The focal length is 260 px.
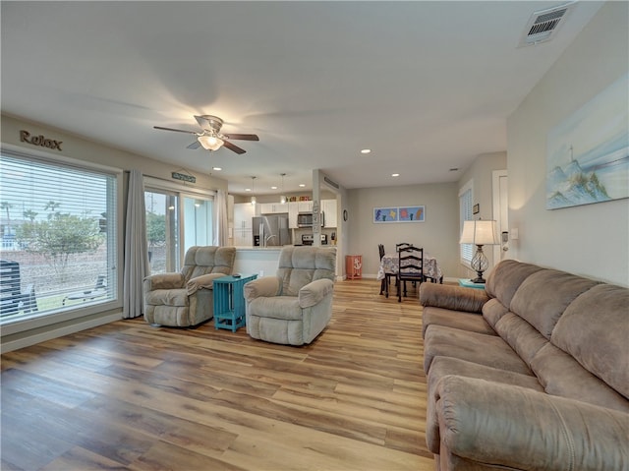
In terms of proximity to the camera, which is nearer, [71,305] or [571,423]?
[571,423]

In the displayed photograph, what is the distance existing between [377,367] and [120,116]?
12.3 feet

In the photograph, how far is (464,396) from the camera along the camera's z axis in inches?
34.1

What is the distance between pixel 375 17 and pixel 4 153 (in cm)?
396

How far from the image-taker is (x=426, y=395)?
194 cm

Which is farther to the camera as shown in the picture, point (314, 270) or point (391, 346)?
point (314, 270)

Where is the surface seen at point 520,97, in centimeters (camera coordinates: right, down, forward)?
(202, -135, 253)

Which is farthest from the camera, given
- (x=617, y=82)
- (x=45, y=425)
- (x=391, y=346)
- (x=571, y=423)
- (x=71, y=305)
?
(x=71, y=305)

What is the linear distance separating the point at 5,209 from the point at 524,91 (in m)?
5.46

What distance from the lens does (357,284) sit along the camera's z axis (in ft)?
20.5

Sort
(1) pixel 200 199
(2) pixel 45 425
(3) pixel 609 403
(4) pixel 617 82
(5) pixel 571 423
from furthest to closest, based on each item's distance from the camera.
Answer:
(1) pixel 200 199 > (2) pixel 45 425 > (4) pixel 617 82 > (3) pixel 609 403 > (5) pixel 571 423

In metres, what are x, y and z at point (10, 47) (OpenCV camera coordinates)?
(-2.13, -1.32, 1.80)

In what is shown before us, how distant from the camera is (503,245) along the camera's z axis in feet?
12.3

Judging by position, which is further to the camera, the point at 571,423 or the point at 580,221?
the point at 580,221

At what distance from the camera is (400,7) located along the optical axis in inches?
59.3

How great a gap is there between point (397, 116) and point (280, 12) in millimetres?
1788

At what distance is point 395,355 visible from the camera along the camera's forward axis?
260cm

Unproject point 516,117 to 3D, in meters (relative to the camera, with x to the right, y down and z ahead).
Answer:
(2.17, -1.27, 2.76)

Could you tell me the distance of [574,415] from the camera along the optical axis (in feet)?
2.65

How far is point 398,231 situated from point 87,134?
661 cm

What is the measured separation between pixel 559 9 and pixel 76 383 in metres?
4.35

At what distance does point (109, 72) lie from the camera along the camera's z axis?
208cm

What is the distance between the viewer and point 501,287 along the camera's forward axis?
2189 mm
